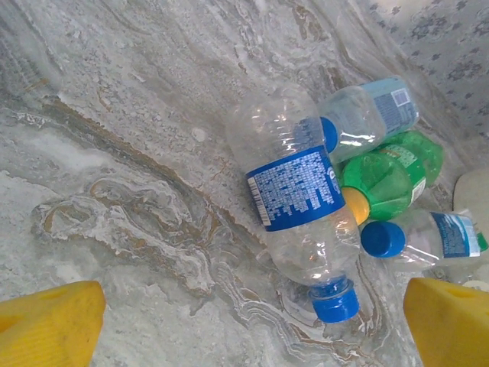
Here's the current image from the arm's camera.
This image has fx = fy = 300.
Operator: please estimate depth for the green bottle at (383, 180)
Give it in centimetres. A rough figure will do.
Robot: The depth is 24 centimetres.
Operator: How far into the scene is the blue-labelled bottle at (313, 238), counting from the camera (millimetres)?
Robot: Close to 178 millimetres.
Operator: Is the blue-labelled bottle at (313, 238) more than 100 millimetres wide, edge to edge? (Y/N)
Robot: N
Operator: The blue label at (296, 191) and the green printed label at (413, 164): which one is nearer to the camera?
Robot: The blue label sits closer.
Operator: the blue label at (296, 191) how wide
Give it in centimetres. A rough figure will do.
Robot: 5 centimetres, roughly.
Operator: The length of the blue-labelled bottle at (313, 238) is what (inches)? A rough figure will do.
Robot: Roughly 6 inches.
